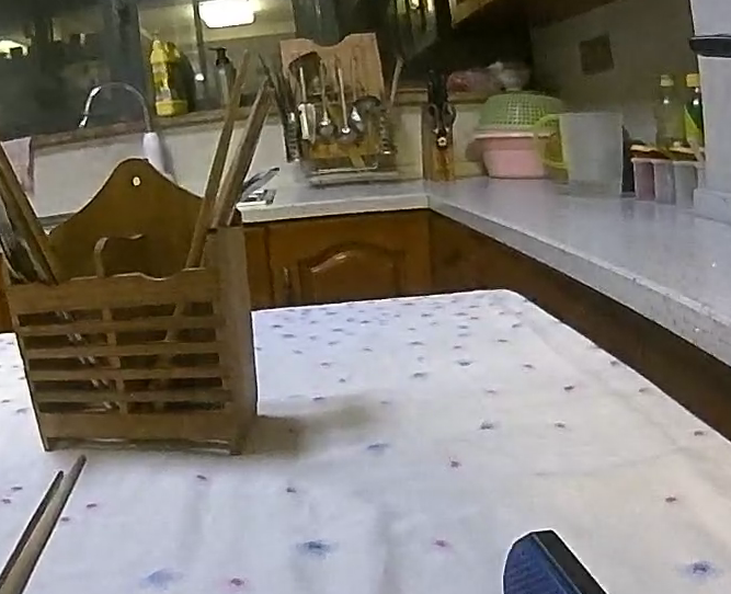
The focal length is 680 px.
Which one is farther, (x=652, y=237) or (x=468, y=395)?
(x=652, y=237)

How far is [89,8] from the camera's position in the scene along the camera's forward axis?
6.224 feet

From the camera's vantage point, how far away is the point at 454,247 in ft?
4.101

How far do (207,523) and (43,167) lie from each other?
180.4 centimetres

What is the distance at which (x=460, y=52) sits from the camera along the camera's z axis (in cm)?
203.0

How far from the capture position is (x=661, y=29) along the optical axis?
1.303 m

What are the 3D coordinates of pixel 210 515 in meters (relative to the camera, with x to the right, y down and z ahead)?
(-0.075, 0.110, 0.321)

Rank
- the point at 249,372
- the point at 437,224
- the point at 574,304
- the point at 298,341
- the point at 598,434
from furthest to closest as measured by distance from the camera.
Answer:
the point at 437,224
the point at 574,304
the point at 298,341
the point at 249,372
the point at 598,434

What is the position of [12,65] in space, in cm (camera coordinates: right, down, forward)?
(-111.2, -78.5, 189.6)

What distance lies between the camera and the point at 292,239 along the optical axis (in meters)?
1.422

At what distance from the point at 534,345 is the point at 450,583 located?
31.4 centimetres

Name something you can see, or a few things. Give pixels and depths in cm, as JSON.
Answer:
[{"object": "table", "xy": [534, 461], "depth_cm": 35.5}]

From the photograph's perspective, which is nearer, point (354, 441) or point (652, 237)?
point (354, 441)

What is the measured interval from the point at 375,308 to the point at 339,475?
1.201 ft

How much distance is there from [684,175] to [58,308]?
3.189 ft

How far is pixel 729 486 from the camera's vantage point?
30.2 centimetres

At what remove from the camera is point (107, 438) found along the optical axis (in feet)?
1.315

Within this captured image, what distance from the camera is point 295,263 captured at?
4.697 feet
